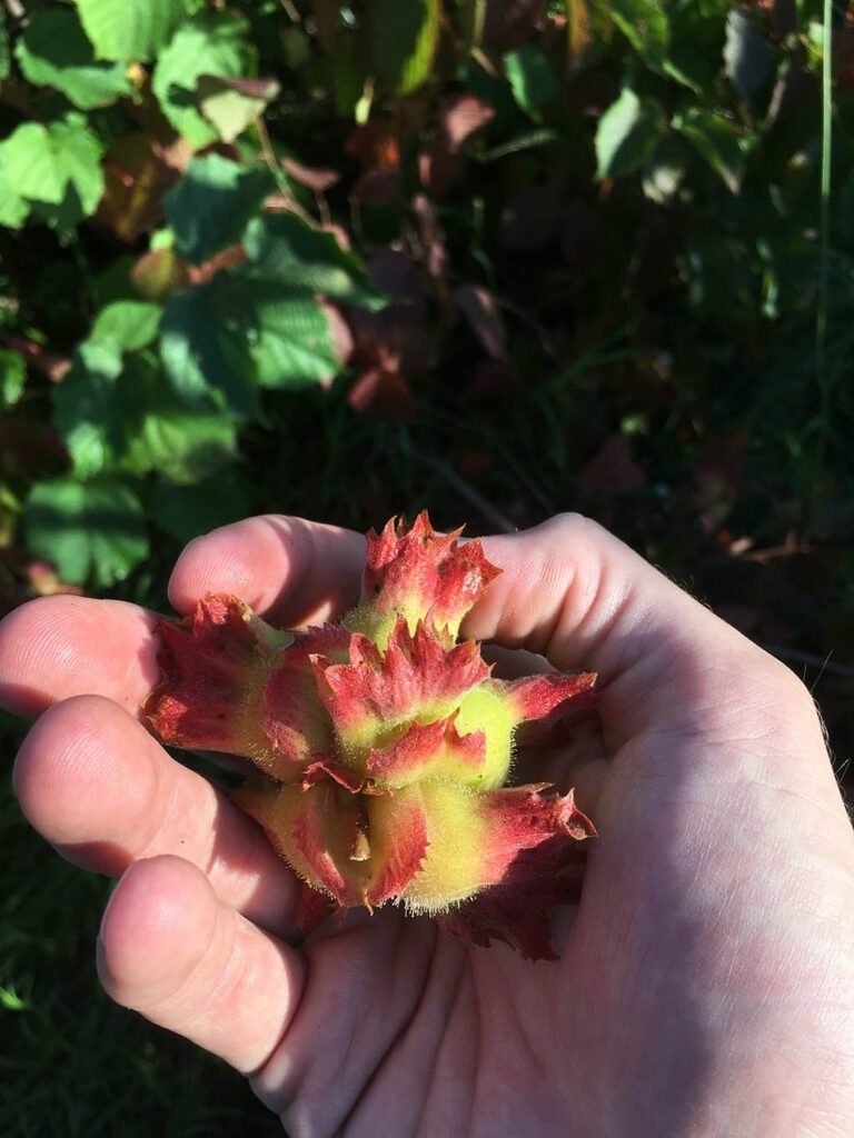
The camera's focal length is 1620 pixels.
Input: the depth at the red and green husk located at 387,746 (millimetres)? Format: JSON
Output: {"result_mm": 197}
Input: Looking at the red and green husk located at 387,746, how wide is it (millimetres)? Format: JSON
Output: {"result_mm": 58}
